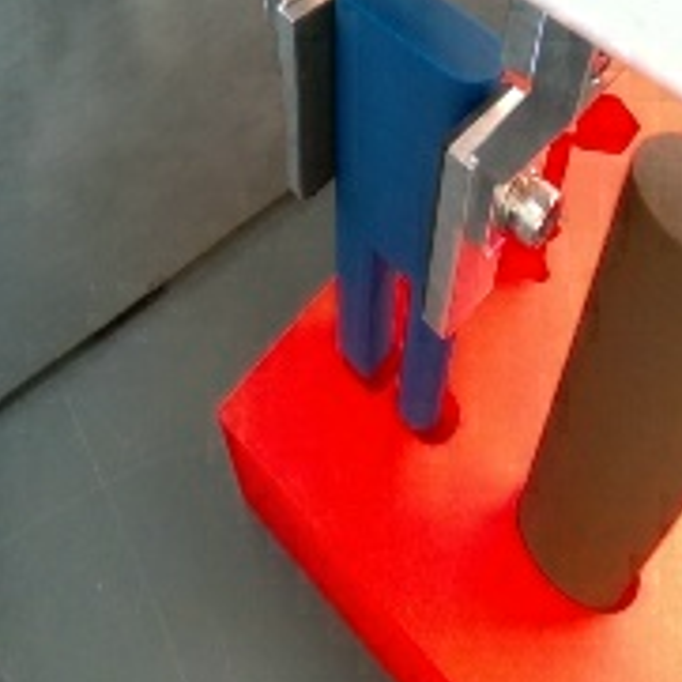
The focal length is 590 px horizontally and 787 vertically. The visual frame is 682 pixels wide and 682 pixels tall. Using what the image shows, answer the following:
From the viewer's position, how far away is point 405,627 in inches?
6.48

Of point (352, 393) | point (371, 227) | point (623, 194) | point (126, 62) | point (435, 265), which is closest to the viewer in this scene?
point (623, 194)

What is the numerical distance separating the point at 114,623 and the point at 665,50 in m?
0.22

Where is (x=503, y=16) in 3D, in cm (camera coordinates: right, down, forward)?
(10.0, -15.0, 36.2)

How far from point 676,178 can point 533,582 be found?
102mm

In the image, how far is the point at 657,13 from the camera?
0.07 m

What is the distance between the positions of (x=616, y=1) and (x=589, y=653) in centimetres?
13.4

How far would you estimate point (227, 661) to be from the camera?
210mm

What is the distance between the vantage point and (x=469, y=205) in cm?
10.7

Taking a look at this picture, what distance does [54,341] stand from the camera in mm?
268

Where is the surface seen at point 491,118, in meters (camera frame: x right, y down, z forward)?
(0.028, -0.031, 0.108)

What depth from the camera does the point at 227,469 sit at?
0.805 feet

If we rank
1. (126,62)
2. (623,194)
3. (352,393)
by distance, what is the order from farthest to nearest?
(126,62) > (352,393) > (623,194)

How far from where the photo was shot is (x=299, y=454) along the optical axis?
0.19 metres

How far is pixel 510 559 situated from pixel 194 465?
134 mm

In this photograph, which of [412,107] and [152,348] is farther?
[152,348]

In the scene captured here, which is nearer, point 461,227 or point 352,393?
point 461,227

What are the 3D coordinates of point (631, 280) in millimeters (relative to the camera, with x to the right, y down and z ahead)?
(50, -8, 101)

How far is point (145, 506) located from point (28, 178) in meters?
0.12

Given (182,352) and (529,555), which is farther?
(182,352)

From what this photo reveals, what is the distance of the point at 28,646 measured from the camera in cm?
21.6

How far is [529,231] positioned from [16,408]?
242 millimetres

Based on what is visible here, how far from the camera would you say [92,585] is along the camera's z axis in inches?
8.87
